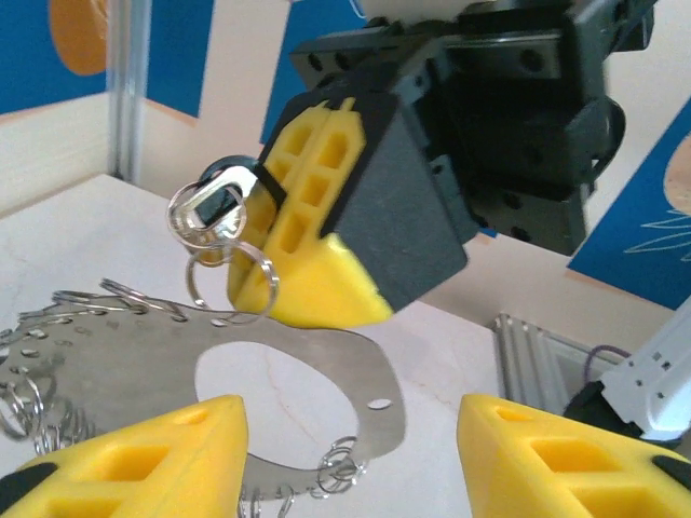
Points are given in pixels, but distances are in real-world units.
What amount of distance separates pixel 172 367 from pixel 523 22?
118 millimetres

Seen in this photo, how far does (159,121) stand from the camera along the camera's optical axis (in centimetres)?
71.8

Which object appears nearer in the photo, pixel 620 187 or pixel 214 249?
pixel 214 249

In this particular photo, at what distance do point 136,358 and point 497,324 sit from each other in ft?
2.314

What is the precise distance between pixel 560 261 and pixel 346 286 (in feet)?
2.204

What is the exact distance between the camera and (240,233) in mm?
109

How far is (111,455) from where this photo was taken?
6.9 centimetres

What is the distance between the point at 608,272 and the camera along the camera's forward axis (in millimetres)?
669

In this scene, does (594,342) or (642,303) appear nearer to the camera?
(642,303)

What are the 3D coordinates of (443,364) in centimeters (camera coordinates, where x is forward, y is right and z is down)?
(59.0, 13.5, 14.7)

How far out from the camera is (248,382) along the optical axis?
466mm

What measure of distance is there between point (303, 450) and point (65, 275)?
352mm

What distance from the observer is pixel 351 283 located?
0.105 metres

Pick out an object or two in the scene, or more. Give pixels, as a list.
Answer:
- keyring (126, 289)

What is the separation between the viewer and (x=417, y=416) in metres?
0.500

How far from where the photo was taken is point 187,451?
6.7 cm

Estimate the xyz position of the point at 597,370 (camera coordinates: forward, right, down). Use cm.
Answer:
(69.5, 41.5, 18.6)

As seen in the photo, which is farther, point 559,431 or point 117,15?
point 117,15
